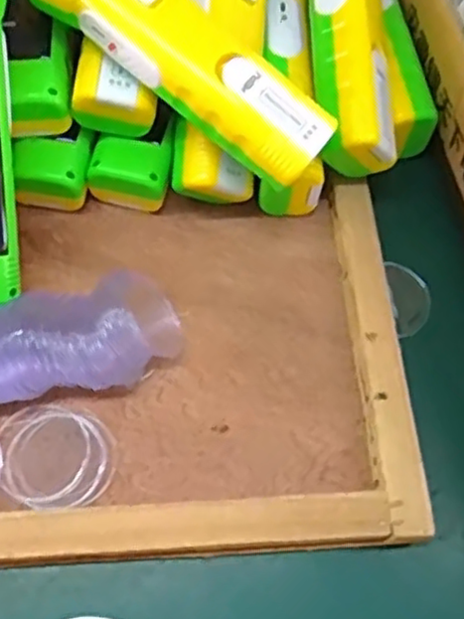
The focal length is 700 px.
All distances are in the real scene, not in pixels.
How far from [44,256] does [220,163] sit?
10.5cm

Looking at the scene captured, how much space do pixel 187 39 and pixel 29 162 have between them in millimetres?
101

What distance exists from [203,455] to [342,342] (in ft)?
0.302

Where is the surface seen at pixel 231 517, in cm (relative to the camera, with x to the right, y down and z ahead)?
(-0.1, 8.9, 30.4)

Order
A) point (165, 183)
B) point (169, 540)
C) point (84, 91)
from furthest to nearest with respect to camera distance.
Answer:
point (165, 183), point (84, 91), point (169, 540)

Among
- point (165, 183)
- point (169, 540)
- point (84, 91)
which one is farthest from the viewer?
point (165, 183)

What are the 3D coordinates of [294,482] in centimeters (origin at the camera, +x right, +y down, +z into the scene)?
(2.9, 8.0, 32.8)

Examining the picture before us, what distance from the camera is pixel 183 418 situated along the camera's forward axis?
337mm

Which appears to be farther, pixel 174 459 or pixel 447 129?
pixel 447 129

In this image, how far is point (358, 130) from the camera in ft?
1.136

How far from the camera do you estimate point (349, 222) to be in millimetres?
375

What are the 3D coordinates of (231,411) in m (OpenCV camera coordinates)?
(-0.001, 0.050, 0.340)

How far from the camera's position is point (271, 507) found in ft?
1.009

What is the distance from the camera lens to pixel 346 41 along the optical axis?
35.9 centimetres

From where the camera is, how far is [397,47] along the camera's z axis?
1.301 ft

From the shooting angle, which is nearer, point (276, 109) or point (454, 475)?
point (276, 109)

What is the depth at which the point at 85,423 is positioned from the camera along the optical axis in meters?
0.330

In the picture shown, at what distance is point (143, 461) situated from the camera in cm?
32.6

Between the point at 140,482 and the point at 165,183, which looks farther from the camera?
the point at 165,183

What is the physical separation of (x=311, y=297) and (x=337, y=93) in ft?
0.343

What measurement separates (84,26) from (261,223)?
13.7cm

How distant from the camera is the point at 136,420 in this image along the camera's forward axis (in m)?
0.335

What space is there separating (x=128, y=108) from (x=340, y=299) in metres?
0.146
